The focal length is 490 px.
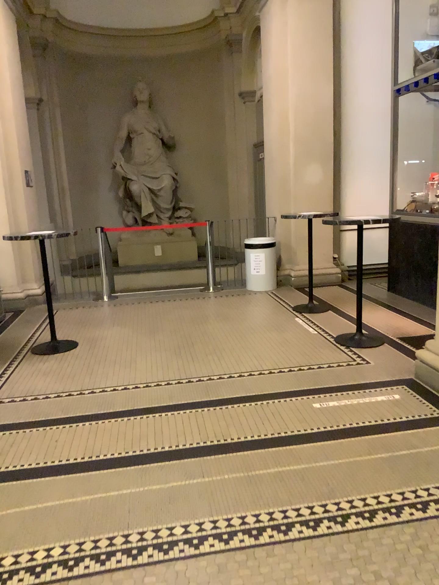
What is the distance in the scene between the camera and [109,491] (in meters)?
2.35

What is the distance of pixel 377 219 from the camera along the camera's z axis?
13.8ft

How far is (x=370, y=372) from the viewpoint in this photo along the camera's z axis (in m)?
3.65

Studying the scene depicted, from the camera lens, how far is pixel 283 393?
3.38 meters

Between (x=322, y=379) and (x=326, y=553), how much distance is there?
1764mm

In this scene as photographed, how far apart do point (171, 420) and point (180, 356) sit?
1.18 metres

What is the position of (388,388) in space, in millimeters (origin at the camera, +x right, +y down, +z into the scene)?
(1178, 710, 3361)

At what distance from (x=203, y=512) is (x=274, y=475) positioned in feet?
1.42

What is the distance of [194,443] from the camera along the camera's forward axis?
108 inches

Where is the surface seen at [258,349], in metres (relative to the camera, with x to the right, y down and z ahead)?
(0.35, 0.56, 4.29)

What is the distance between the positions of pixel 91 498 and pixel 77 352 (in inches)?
89.7

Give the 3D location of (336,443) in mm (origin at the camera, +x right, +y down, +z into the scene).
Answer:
(651, 871, 2686)

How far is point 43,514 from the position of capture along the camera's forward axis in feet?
7.21

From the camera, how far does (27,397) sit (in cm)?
349

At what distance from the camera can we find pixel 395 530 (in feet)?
6.50

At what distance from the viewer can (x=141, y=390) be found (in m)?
3.55

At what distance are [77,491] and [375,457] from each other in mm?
1515
